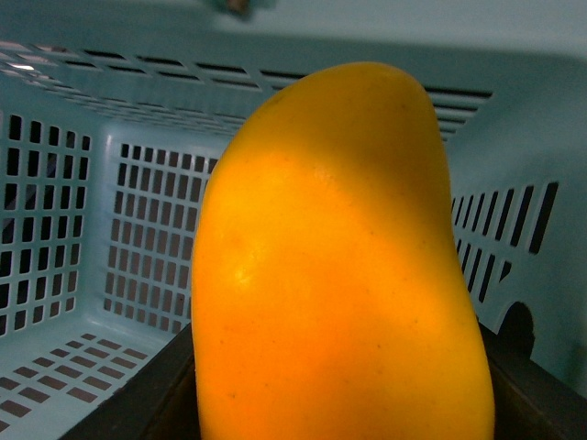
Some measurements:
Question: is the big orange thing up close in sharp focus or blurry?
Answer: blurry

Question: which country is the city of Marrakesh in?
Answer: Morocco

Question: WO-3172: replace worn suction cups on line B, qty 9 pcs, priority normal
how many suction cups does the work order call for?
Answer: The work order calls for 9 suction cups.

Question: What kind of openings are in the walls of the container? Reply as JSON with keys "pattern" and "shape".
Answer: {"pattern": "grid of slots", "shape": "rectangular"}

Question: What's the distance between the gripper's fingertips and the mango at (338, 266) (inches)? Digits only.
Answer: 1.6

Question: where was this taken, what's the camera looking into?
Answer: a pale blue-green plastic crate or basket

